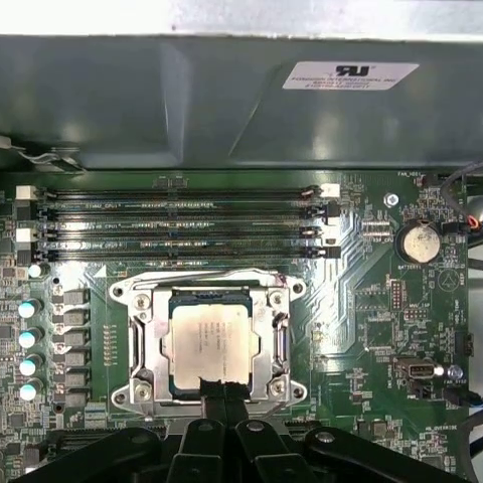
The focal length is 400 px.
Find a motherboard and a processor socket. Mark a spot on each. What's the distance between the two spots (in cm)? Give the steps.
Motherboard: at (49, 292), depth: about 20.8 cm
Processor socket: at (210, 326), depth: about 20.4 cm
Offset across the image: about 8.6 cm
Depth offset = 20.8 - 20.4 = 0.4 cm
Total distance = sqrt(offset across the image^2 + depth offset^2) = sqrt(8.6^2 + 0.4^2) = 8.6 cm
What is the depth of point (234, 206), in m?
0.210
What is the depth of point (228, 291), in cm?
20.6
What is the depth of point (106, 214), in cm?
20.8
